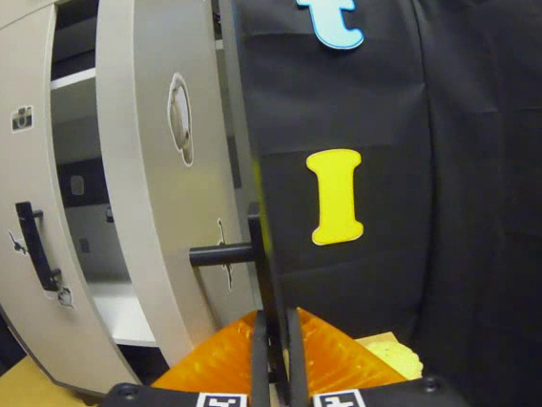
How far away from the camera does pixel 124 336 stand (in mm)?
406

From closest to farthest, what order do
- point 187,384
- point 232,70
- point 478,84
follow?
point 187,384, point 232,70, point 478,84

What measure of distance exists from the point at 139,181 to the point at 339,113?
0.800 meters

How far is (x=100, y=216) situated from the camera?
2.099 ft

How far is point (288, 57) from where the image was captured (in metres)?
0.756

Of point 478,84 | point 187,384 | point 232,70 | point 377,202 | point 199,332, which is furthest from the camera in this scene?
point 377,202

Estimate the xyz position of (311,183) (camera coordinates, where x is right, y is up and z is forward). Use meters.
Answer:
(0.114, 0.061, 0.848)

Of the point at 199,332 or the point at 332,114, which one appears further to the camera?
the point at 332,114

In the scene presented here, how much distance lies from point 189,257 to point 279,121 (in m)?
0.722

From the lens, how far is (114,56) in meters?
0.085

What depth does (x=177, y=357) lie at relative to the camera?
107 millimetres

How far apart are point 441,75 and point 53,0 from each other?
3.241 ft

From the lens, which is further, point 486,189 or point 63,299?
point 486,189

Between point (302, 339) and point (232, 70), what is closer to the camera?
point (302, 339)

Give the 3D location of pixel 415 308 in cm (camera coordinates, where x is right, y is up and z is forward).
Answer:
(53.5, -45.7, 99.8)

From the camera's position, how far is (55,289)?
32.6cm

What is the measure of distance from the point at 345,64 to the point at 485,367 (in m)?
1.227

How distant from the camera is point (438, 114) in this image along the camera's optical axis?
2.637 ft

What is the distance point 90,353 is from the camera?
39.7 centimetres

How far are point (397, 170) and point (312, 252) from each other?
0.380 m

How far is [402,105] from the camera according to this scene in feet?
2.681

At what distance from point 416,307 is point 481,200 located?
525 millimetres

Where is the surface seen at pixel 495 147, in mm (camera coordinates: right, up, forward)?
(606, 152, 649)
